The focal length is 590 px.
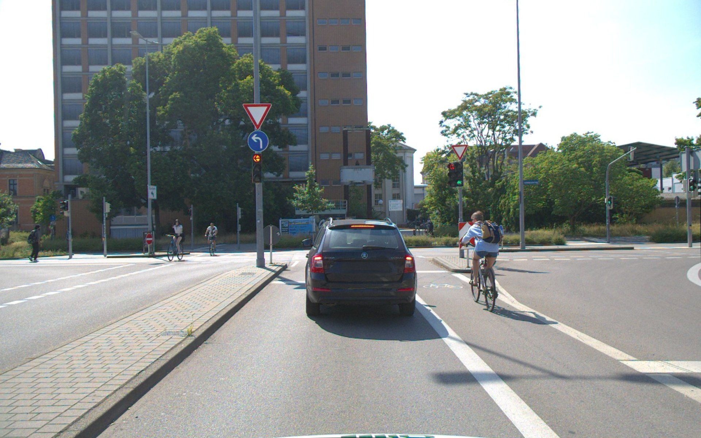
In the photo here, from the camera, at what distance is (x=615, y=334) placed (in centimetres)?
785

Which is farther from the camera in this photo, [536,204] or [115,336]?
[536,204]

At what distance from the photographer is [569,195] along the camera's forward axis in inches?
1793

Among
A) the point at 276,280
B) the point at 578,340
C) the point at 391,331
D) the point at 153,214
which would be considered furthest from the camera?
the point at 153,214

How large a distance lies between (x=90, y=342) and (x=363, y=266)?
12.1ft

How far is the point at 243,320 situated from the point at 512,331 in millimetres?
3846

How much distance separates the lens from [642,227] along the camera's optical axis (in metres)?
48.2

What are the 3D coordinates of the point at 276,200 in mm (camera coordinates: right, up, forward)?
(-8572, 1475, 63170)

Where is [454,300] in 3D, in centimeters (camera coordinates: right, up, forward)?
(185, -153, 1107)

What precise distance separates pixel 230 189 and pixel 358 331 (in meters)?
48.7

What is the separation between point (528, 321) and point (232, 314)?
176 inches

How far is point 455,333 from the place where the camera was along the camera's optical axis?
310 inches

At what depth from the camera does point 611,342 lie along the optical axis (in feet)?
24.1

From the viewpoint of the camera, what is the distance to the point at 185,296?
34.7ft

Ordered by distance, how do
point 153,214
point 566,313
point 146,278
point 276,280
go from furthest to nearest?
1. point 153,214
2. point 146,278
3. point 276,280
4. point 566,313

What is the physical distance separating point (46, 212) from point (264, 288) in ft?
195

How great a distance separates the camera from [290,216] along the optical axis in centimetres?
6256

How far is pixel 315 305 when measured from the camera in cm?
908

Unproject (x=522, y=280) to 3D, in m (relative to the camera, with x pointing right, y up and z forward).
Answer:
(4.09, -1.51, 14.47)

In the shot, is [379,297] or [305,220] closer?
[379,297]

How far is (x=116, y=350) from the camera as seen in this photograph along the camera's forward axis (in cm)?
624

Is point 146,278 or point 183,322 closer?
point 183,322

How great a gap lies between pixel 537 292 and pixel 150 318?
7.77 meters
